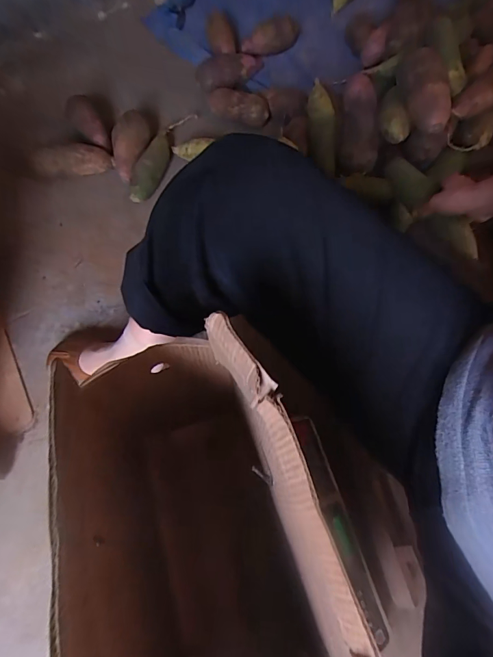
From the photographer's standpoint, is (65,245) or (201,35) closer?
(65,245)

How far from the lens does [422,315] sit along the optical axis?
32.9 cm

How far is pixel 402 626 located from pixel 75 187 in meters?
0.967

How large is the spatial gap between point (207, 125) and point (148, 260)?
0.668m

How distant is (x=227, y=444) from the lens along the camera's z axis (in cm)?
57.0

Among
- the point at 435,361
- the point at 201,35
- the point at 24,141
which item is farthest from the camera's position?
the point at 201,35

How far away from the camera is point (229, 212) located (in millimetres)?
317

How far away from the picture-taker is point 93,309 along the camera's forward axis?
0.734 metres

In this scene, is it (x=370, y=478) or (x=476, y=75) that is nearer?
(x=370, y=478)

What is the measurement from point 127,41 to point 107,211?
23.95 inches

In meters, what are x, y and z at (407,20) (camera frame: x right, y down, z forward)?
(0.384, -0.736, 0.910)

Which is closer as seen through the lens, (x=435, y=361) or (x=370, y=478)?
(x=435, y=361)

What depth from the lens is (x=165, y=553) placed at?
1.629ft

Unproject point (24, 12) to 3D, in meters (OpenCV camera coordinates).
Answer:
(-0.592, -0.844, 1.019)

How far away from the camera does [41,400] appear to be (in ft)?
2.185

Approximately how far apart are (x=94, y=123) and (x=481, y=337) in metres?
0.857

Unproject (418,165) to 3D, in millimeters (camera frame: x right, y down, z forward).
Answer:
(355, -336, 789)

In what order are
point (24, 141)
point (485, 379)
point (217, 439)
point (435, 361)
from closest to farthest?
point (485, 379) < point (435, 361) < point (217, 439) < point (24, 141)

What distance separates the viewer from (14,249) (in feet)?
2.541

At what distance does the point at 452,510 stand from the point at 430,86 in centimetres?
73.9

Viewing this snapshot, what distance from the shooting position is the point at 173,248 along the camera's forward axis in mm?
373

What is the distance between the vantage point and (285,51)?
1.050m

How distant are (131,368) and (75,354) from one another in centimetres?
37.0
